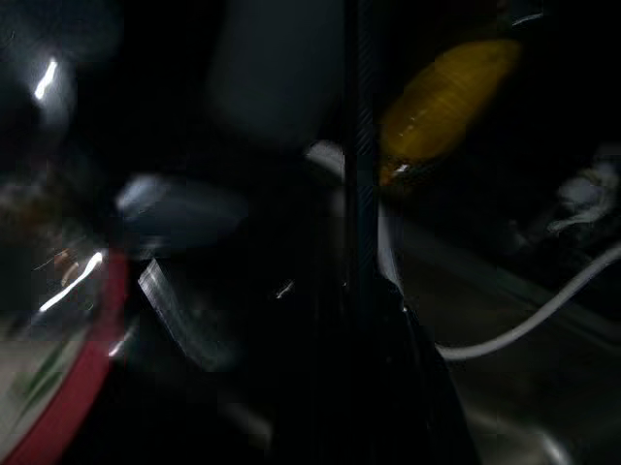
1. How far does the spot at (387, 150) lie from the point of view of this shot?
The spot at (387, 150) sits about 40.2 centimeters away.
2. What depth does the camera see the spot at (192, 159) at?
Roughly 28.4 centimeters from the viewpoint.
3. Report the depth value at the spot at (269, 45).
The spot at (269, 45) sits about 28.3 centimeters away.
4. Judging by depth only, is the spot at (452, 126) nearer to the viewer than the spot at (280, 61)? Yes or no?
no
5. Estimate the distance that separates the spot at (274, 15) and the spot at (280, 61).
Looks like 3.0 centimeters.
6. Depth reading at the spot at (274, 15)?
It's roughly 26.9 centimeters from the lens.
